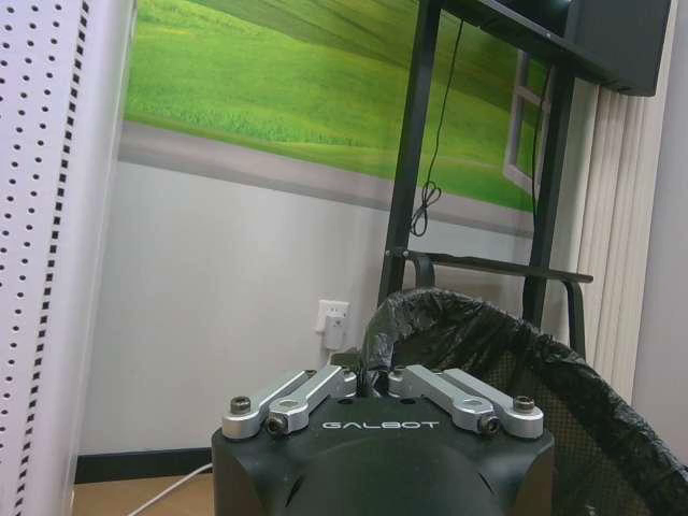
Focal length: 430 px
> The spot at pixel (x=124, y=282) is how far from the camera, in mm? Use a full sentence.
The depth of the spot at pixel (x=124, y=282) is 903 millimetres.
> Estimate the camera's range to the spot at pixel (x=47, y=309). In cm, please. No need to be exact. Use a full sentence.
The depth of the spot at pixel (x=47, y=309) is 41 centimetres.
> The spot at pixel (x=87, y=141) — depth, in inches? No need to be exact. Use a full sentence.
Looking through the camera, the spot at pixel (x=87, y=141) is about 17 inches away.
